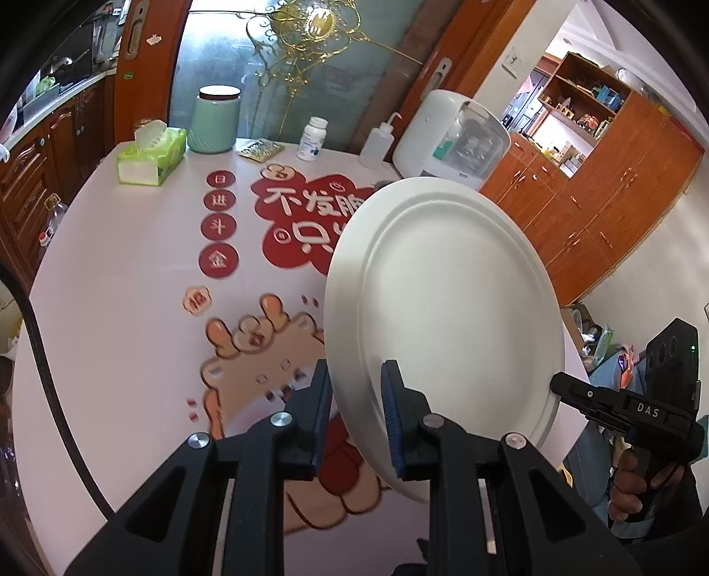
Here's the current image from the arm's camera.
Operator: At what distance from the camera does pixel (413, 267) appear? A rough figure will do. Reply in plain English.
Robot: Measured from the camera, pixel (413, 267) is 160 millimeters away.
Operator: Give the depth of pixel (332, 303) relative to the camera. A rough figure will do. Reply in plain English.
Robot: The estimated depth of pixel (332, 303) from the camera is 122 millimeters.
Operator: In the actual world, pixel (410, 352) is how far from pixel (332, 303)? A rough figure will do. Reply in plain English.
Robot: The distance of pixel (410, 352) from pixel (332, 303) is about 57 millimeters.
